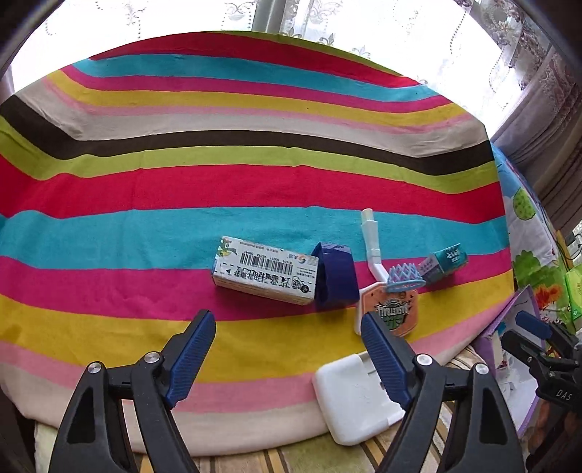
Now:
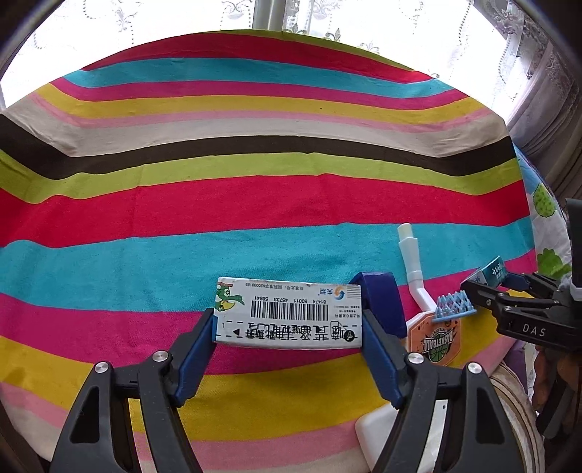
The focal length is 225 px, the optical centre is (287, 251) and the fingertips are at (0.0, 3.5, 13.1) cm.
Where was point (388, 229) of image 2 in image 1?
[353, 214]
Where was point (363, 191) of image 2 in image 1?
[335, 182]
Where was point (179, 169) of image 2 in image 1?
[176, 156]
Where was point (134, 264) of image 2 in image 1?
[133, 231]
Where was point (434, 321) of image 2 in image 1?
[387, 291]
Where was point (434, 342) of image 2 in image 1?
[387, 310]
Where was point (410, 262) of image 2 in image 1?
[369, 241]
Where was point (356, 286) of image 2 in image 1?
[315, 257]
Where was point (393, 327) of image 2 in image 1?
[345, 289]
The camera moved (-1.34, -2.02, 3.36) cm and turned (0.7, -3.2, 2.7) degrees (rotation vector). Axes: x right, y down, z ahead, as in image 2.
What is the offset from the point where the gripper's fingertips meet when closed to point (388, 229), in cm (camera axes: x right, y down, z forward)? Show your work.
Same point in image 1: (353, 214)
Lens distortion: too large to triangulate
Estimated depth ≈ 19.9 cm
Right of the camera ≈ 9.7 cm
Down from the camera ≈ -2.1 cm
Offset = (right, down, depth) - fingertips = (9.7, -2.1, 19.9) - (0.0, 3.5, 13.1) = (9.7, -5.6, 6.8) cm
Between the fingers? no
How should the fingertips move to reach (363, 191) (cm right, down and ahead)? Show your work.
Same point in image 1: (335, 182)
Lens distortion: too large to triangulate
Estimated depth ≈ 22.4 cm
Right of the camera ≈ 8.2 cm
Down from the camera ≈ -6.4 cm
Offset = (right, down, depth) - fingertips = (8.2, -6.4, 22.4) - (0.0, 3.5, 13.1) = (8.2, -9.9, 9.3) cm
Between the fingers? no
